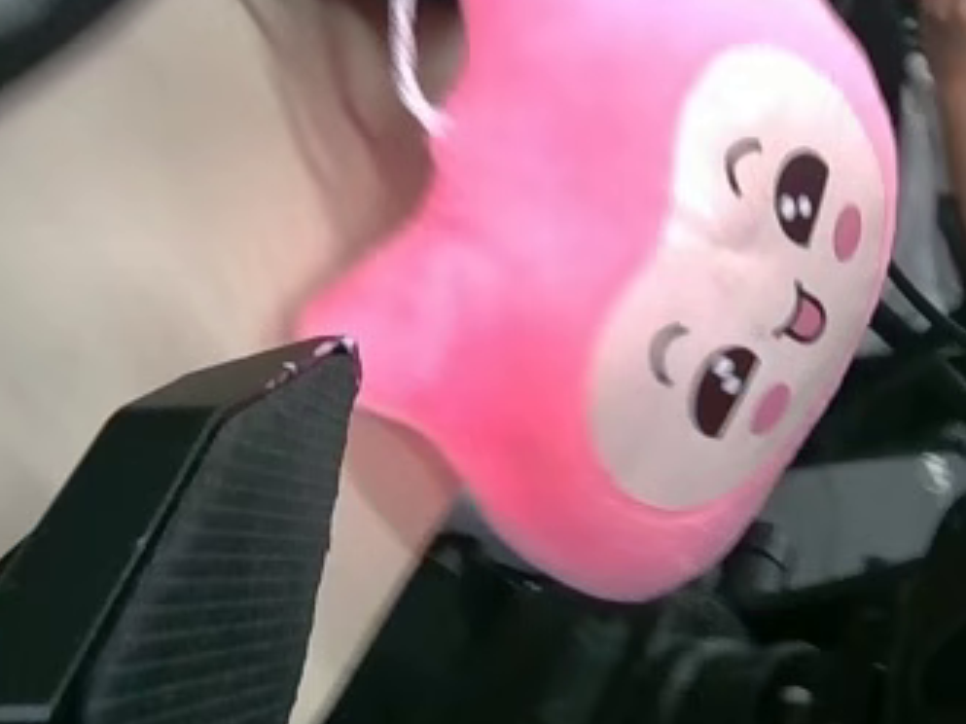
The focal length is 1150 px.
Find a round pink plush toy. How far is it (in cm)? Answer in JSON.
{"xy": [614, 313], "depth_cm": 15.8}
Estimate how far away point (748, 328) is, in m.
0.173
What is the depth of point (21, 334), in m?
0.128
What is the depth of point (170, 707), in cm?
6.7
